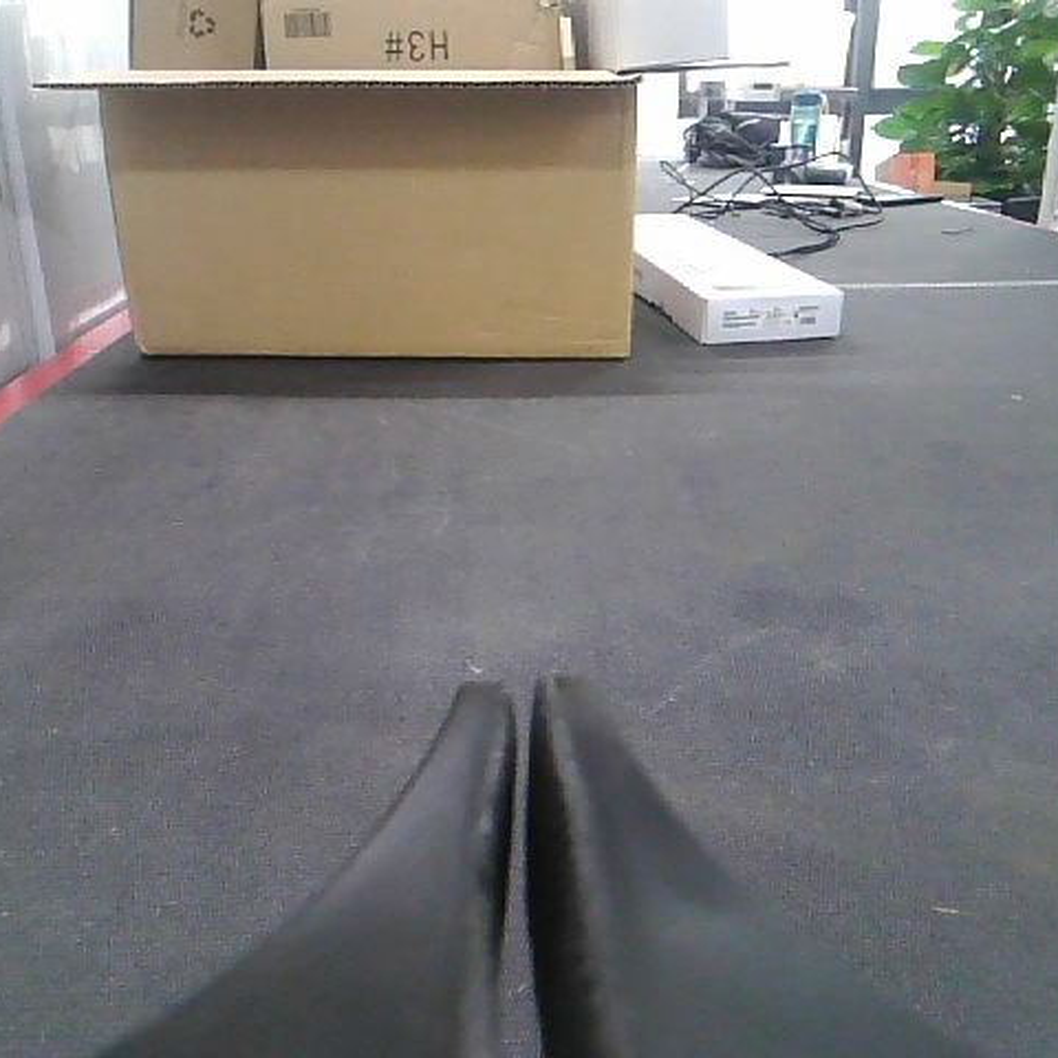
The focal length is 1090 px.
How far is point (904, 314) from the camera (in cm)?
116.9
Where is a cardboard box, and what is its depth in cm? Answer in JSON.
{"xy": [404, 210], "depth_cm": 94.7}
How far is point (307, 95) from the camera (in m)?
0.906
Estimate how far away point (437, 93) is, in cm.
90.2
